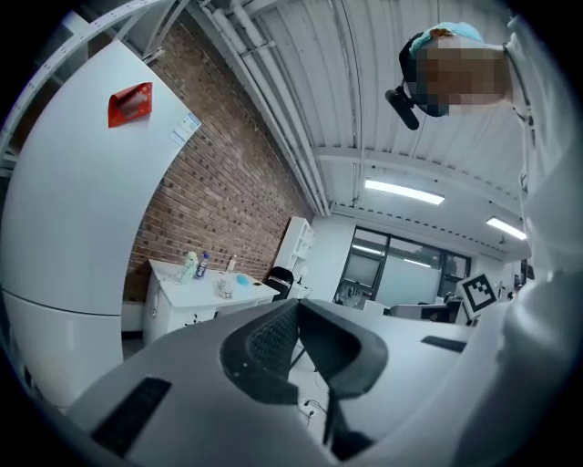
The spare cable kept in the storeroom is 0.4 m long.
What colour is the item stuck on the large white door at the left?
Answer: Red
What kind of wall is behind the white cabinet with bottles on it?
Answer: A brick wall
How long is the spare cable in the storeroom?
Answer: The spare cable is 0.4 m long.
Depth of the point at 248,166 from the viewer? Tell me briefly.
Answer: Roughly 142 cm from the viewpoint.
At what distance from the camera does the desk at 196,293 appear? Tell me briefly.
Answer: I'd say 72 cm.
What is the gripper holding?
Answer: Nothing
For the point at 348,228 and the point at 291,248, how much farther from the camera is the first? Tell me briefly.
Answer: 108 cm more distance.
